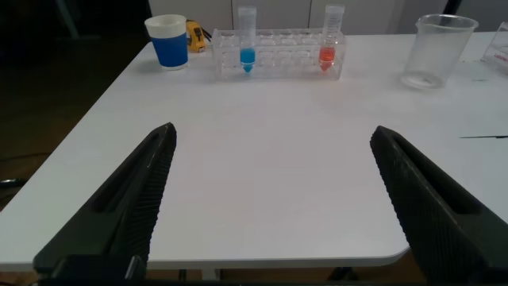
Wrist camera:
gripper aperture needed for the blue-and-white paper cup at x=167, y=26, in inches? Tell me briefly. The width across the blue-and-white paper cup at x=167, y=26 works out to 2.5 in.
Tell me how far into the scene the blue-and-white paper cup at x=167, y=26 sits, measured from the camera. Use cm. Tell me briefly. The distance from the camera to the blue-and-white paper cup at x=167, y=26 is 46.4 cm.
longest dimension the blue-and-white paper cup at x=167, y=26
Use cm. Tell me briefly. The estimated length of the blue-and-white paper cup at x=167, y=26 is 10.6 cm.
